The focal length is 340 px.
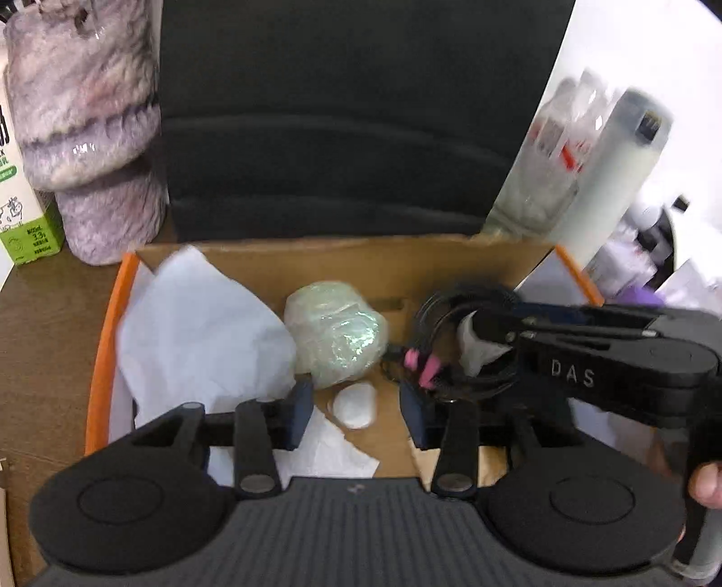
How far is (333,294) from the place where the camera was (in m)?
0.197

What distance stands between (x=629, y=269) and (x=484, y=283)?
0.635 ft

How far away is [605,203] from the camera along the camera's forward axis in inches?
9.83

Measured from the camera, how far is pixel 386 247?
8.49 inches

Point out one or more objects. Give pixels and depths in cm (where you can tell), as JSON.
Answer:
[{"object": "box", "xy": [342, 262], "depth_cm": 21.6}, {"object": "bag", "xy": [342, 113], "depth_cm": 19.2}, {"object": "wrapped ball", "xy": [336, 334], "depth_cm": 18.4}, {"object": "tissue sheet", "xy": [198, 329], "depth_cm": 14.1}, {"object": "coiled cable", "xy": [451, 316]}, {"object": "vase", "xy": [85, 131]}]

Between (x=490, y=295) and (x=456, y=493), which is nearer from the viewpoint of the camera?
(x=456, y=493)

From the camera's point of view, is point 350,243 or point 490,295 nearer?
point 350,243

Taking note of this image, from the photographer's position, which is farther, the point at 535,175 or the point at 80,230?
the point at 535,175

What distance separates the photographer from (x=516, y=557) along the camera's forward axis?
3.9cm

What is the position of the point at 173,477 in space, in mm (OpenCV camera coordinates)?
(-40, 38, 58)

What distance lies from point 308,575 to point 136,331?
0.494ft

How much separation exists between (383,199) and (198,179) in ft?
0.452

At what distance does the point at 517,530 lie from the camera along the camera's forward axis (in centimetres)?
4.4

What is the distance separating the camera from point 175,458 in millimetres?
66

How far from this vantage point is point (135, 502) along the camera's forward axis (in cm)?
4.6

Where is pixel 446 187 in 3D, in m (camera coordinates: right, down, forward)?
(0.067, -0.088, 0.241)

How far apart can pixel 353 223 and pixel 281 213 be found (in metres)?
0.056

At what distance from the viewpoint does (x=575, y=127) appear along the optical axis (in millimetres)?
274
